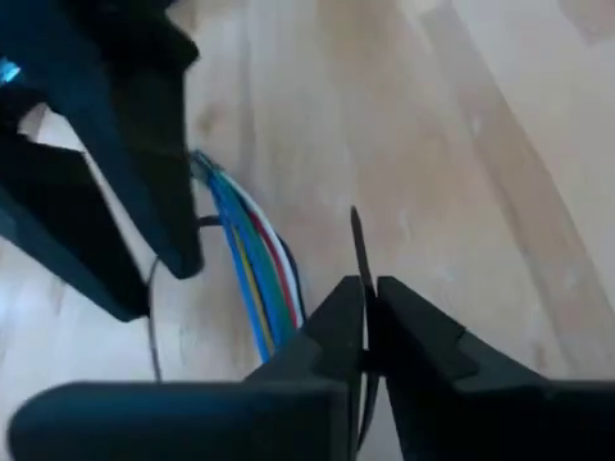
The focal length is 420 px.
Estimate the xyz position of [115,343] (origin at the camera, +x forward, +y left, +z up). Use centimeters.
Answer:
(19.0, 8.5, -5.0)

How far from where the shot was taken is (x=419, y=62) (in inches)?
6.38

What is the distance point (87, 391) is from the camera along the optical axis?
36 mm

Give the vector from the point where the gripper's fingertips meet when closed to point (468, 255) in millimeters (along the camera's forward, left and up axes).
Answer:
(11, -30, 11)

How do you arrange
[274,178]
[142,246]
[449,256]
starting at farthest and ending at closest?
1. [142,246]
2. [274,178]
3. [449,256]

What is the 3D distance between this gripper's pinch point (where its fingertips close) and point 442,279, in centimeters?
2.6

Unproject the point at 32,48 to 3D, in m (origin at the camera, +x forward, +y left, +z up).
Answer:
(0.105, 0.067, 0.044)

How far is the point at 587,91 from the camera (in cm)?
12.0

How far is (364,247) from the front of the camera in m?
0.140

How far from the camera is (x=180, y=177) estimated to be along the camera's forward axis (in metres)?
0.123

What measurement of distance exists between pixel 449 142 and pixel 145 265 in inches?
5.76

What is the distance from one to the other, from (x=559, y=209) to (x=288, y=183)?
0.326ft

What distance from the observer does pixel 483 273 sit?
0.378 ft

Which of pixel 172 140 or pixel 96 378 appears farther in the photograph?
pixel 96 378

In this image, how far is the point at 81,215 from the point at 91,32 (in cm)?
5.2

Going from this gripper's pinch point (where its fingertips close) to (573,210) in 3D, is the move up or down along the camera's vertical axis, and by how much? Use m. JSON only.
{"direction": "up", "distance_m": 0.024}

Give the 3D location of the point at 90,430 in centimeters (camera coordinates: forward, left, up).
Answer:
(3.7, 1.9, -1.7)

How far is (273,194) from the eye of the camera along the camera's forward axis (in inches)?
6.89

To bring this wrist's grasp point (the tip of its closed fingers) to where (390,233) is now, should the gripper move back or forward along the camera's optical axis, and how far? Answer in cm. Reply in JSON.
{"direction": "forward", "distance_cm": 2.9}

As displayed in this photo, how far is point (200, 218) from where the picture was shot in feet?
0.636

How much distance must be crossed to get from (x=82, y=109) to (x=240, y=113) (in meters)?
0.111

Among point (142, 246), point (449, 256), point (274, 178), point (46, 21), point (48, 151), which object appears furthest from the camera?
point (142, 246)

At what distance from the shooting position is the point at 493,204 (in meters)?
0.122

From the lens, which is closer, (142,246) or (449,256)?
(449,256)

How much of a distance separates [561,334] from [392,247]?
2.12 inches

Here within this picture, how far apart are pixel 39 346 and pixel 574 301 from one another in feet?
0.794

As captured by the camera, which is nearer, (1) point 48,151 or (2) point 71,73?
(2) point 71,73
